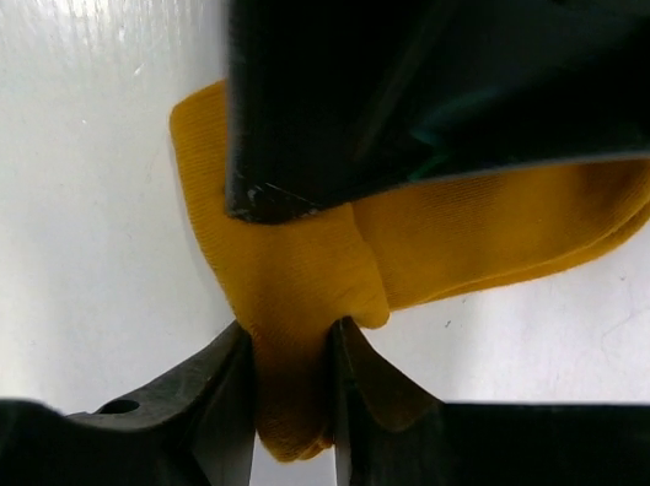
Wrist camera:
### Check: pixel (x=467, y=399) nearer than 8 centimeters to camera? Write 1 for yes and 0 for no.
0

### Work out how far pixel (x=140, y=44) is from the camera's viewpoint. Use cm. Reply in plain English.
The camera is separated from pixel (x=140, y=44) by 13.1 centimeters.

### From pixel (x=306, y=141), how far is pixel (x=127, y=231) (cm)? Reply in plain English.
The Euclidean distance from pixel (x=306, y=141) to pixel (x=127, y=231) measures 7.7 centimeters.

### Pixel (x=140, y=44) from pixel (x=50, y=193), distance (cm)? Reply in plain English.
Pixel (x=140, y=44) and pixel (x=50, y=193) are 4.9 centimeters apart.

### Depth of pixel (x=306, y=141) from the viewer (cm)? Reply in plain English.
From the viewpoint of this photo, pixel (x=306, y=141) is 9.3 centimeters away.

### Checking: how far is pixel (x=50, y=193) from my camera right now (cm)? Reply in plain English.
In camera coordinates, pixel (x=50, y=193) has a depth of 13.7 centimeters.

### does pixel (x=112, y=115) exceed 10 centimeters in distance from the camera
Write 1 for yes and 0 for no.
1

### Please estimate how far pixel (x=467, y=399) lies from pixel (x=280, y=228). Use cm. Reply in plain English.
A string stretched from pixel (x=467, y=399) to pixel (x=280, y=228) would measure 10.8 centimeters.

